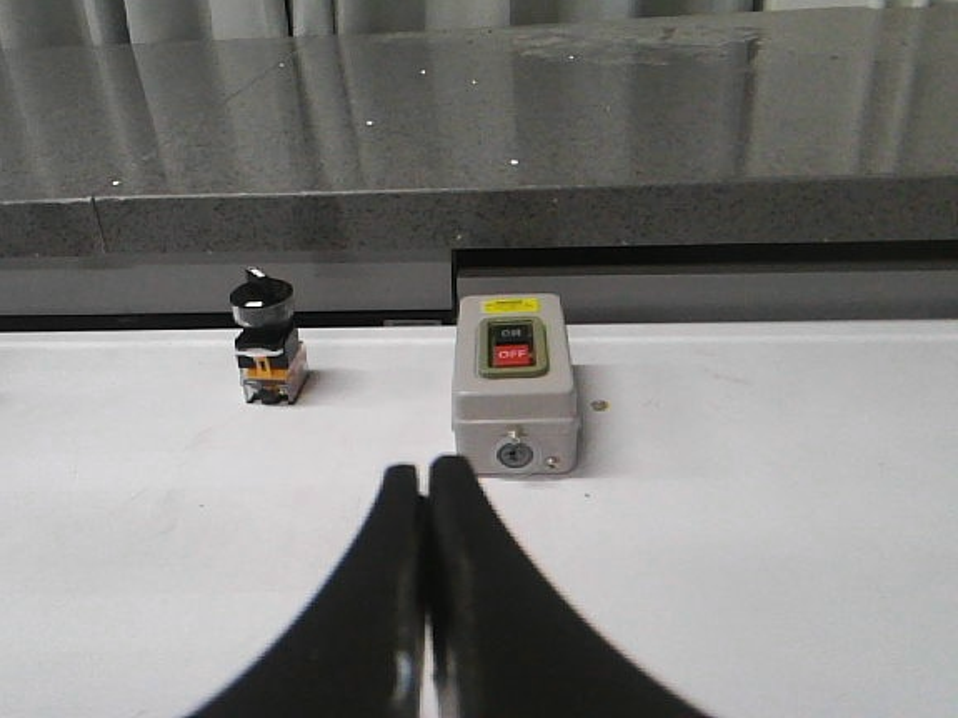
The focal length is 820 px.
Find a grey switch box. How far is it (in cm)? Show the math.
Location: (515, 413)
Opposite edges: (454, 387), (574, 383)
Apparent span = sqrt((574 - 454)**2 + (387 - 383)**2) = 120 px
True span ~ 5.5 cm
Depth = focal length * true span / apparent span = 820 * 5.5 / 120 = 37.6 cm
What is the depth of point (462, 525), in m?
0.092
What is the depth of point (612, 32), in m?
0.954
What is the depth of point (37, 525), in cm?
38.7
